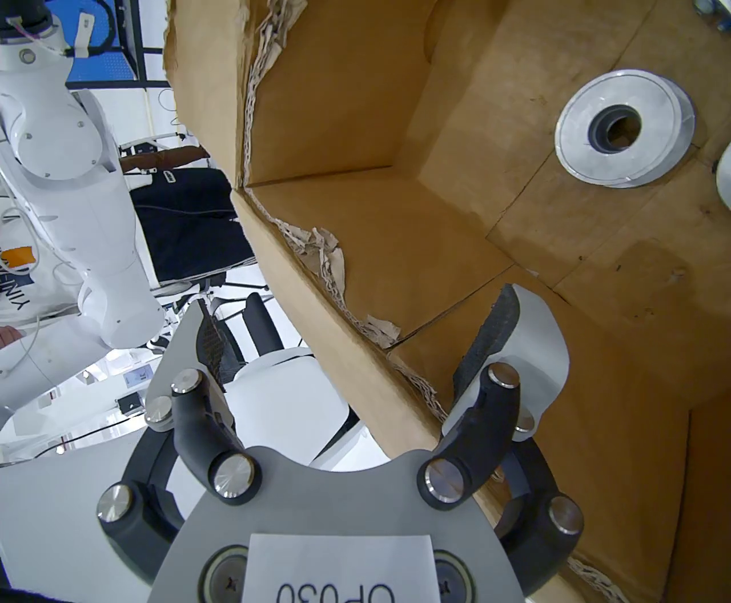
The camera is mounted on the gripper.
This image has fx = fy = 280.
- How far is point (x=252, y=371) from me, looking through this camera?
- about 19.1 inches
